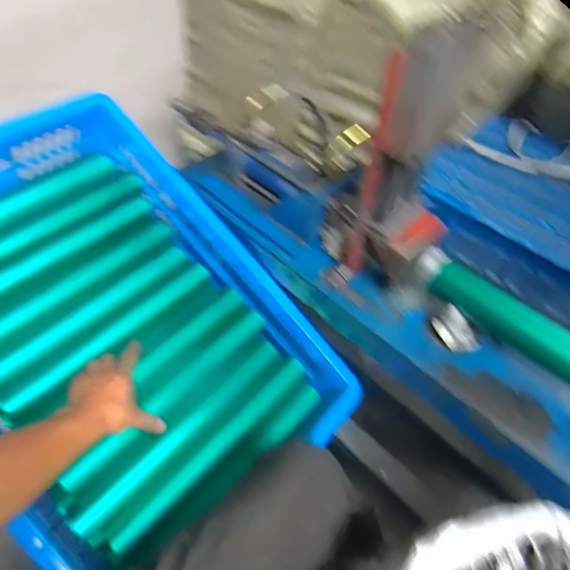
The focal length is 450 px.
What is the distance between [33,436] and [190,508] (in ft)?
0.867

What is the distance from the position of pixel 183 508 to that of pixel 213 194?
0.509 metres

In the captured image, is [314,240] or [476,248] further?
[476,248]

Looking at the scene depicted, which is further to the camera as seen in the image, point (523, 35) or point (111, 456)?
point (523, 35)

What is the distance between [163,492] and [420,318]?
42.8cm

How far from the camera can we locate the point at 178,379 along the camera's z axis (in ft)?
2.249

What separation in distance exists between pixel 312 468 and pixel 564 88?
1061 mm

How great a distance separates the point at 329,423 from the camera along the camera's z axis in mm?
685

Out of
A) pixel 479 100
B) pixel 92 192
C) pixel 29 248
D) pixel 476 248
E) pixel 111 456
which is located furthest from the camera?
pixel 479 100

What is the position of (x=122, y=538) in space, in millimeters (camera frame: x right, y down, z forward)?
(-211, 330, 586)

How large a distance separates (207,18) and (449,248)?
0.811 metres

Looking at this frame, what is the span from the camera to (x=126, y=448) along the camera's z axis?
24.33 inches

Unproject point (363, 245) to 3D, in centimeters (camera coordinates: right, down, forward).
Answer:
(10.9, -5.4, 62.5)

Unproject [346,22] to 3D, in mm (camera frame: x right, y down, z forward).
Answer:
(134, -569, 978)

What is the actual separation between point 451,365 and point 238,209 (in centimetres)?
43.3

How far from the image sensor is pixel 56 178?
2.637ft

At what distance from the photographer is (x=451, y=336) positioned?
0.589m

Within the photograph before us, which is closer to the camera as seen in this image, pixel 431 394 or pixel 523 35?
pixel 431 394

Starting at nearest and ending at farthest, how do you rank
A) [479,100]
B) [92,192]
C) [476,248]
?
[92,192]
[476,248]
[479,100]

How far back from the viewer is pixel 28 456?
0.440 meters

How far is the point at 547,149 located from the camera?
1.101 m

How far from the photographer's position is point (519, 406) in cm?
53.6

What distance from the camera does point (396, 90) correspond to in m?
0.455
